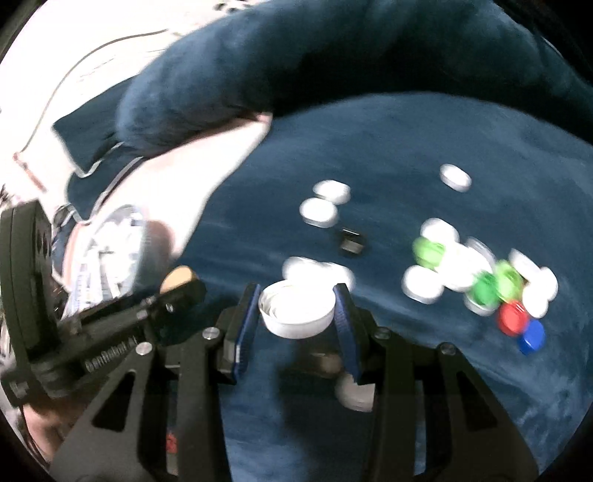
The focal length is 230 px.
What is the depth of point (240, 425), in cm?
16.6
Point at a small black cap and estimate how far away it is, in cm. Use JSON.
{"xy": [351, 242], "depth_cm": 22.1}
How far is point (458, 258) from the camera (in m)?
0.17
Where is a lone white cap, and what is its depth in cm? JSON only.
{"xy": [455, 177], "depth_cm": 23.0}
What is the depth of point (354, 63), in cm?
34.9
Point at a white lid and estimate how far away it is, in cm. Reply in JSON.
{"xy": [295, 313], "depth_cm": 11.3}
